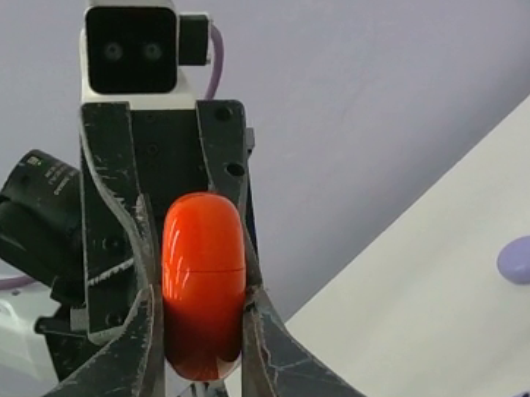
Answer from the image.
Were the two exactly the same model, which would appear bigger in this gripper's view, the lilac earbud near column 527, row 257 or the orange earbud near column 202, row 245?

the orange earbud

Would a camera move just long enough to touch the orange earbud near column 202, row 245 be too short to touch the lilac earbud near column 527, row 257?

yes

If the image were flipped so that up becomes down, which side of the orange earbud near column 202, row 245 would the lilac earbud near column 527, row 257 be on, left or right?

right

Turning the picture a quarter turn counterclockwise, is the orange earbud near column 202, row 245 then below or above the lilac earbud near column 527, row 257?

below

